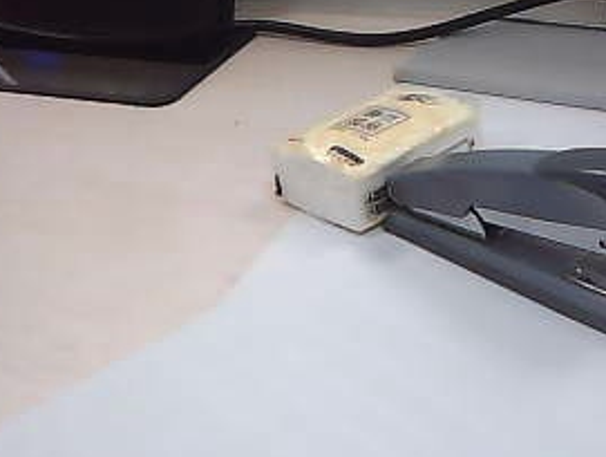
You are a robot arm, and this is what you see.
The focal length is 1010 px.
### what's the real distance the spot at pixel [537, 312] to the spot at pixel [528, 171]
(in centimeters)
Straight line: 5.1 centimeters.

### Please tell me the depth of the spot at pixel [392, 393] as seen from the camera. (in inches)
The spot at pixel [392, 393] sits about 13.1 inches away.

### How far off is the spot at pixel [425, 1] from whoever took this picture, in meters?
Looks like 0.628 meters.

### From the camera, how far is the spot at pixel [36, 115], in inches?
I'd estimate 22.3 inches.

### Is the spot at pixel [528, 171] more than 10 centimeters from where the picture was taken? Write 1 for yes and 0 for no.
1

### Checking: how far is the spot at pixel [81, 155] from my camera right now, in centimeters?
51.7 centimeters, roughly.

